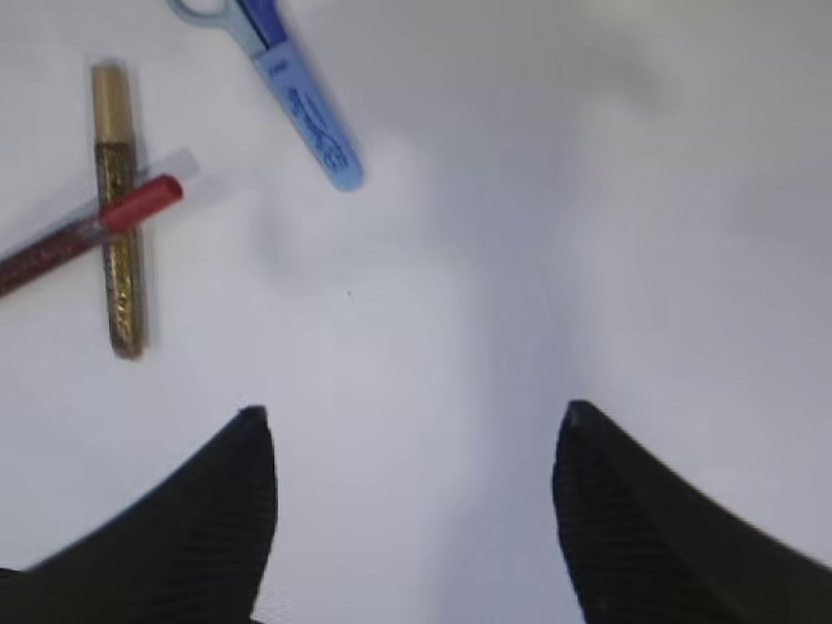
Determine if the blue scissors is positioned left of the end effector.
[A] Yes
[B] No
A
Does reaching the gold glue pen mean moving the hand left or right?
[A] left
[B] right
A
